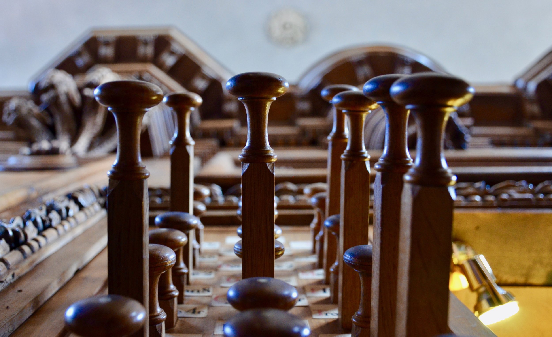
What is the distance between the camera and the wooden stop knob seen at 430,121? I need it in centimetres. 40.9cm
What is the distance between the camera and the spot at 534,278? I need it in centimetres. 81.3cm
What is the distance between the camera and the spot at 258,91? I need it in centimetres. 48.0cm
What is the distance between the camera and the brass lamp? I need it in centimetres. 72.5cm
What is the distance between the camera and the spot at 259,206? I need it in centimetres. 50.7cm
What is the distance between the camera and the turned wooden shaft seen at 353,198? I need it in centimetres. 54.4cm
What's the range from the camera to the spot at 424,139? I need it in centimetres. 41.2cm
